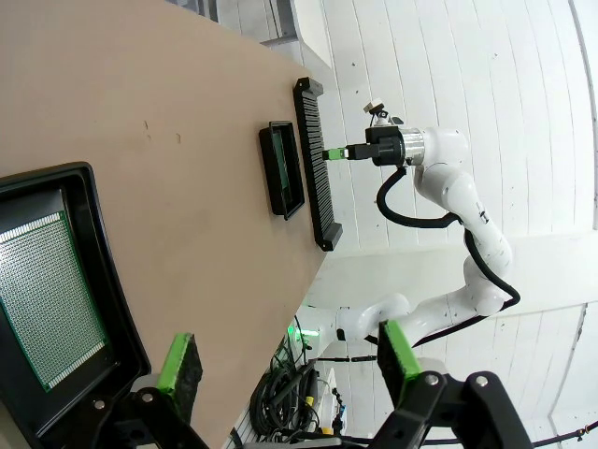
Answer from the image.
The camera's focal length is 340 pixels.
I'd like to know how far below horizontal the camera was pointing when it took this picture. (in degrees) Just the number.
17
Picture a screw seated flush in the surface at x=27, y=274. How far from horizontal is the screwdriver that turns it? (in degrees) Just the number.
90
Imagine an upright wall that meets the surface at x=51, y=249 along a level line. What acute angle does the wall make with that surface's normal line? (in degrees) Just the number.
0
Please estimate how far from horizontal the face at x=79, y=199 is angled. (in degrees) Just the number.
85
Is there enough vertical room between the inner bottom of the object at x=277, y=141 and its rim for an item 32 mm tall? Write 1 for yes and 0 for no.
0
